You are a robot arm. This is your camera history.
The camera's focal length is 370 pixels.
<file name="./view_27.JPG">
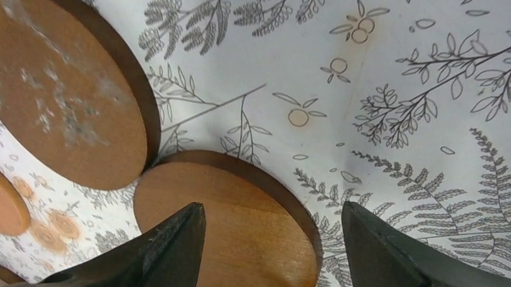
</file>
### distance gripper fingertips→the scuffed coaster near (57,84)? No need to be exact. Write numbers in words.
Five inches

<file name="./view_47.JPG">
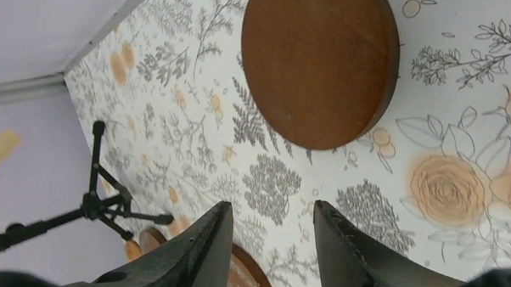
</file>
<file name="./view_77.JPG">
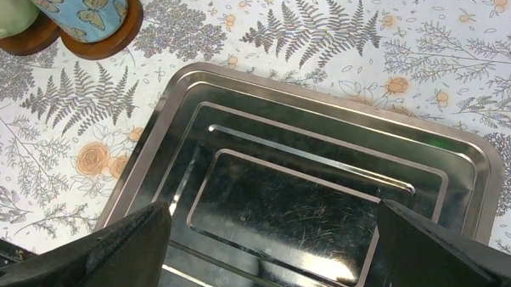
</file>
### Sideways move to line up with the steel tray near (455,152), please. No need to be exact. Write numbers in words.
Right: seven inches

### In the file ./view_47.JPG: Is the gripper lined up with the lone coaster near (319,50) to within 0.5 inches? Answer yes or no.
No

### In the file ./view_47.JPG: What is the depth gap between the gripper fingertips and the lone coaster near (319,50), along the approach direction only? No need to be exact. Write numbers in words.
Four inches

